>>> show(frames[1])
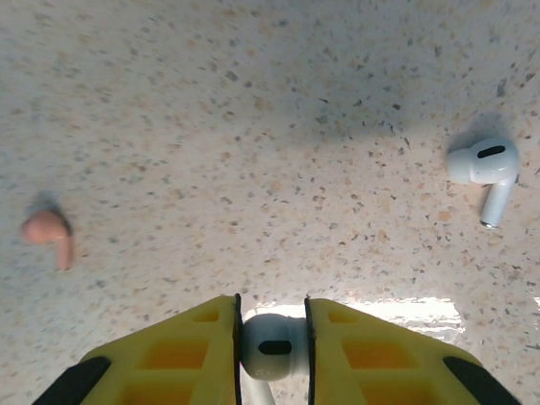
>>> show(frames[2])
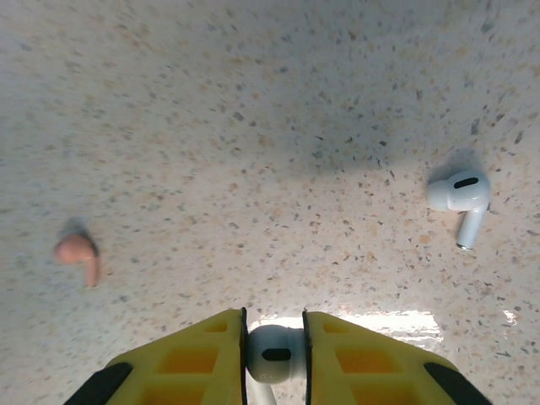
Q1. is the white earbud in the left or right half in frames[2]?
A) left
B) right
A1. B) right

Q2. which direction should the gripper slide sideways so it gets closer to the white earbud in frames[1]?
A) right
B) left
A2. A) right

